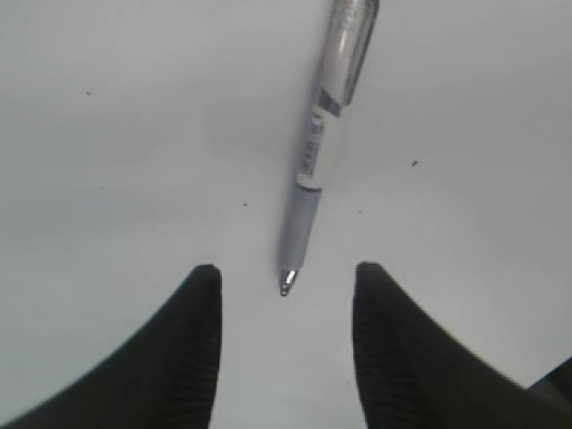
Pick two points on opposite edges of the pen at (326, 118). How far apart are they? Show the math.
Real size ≈ 1.5 cm
Endpoints: (306, 113), (342, 122)
Size in pixels = sqrt((342 - 306)^2 + (122 - 113)^2) = 37 px
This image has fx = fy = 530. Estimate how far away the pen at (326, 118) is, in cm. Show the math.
Depth = focal length * real size / size in pixels = 530 * 1.5 / 37 = 21.5 cm
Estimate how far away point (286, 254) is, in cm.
22.8
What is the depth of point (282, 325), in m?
0.248
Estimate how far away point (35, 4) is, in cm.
18.8
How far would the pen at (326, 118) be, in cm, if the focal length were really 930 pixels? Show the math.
Depth = focal length * real size / size in pixels = 930 * 1.5 / 37 = 37.7 cm
